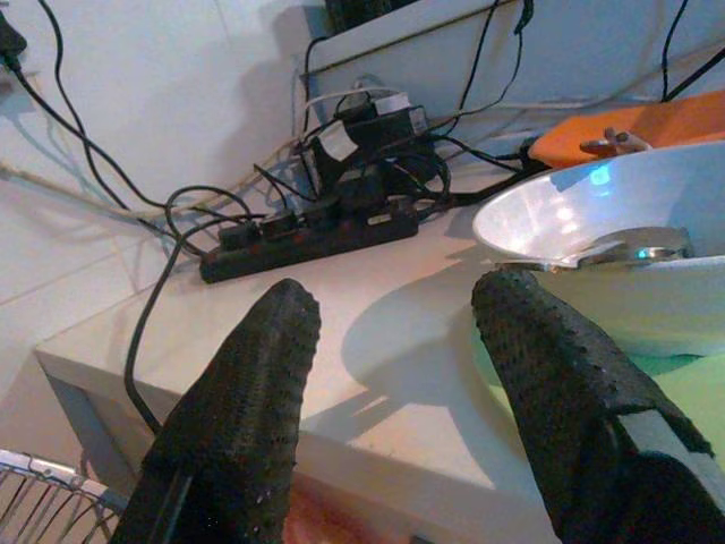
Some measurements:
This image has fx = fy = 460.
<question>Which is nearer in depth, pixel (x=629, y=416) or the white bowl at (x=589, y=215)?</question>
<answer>Pixel (x=629, y=416) is nearer.</answer>
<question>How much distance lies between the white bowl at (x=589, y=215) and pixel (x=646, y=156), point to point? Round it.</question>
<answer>Somewhere around 5 cm.</answer>
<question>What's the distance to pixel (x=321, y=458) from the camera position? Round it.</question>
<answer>Looks like 24 cm.</answer>
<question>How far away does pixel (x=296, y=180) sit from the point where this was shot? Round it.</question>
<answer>Around 74 cm.</answer>
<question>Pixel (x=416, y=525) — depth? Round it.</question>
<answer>I'd say 21 cm.</answer>
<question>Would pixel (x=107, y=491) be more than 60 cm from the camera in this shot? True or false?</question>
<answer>False.</answer>
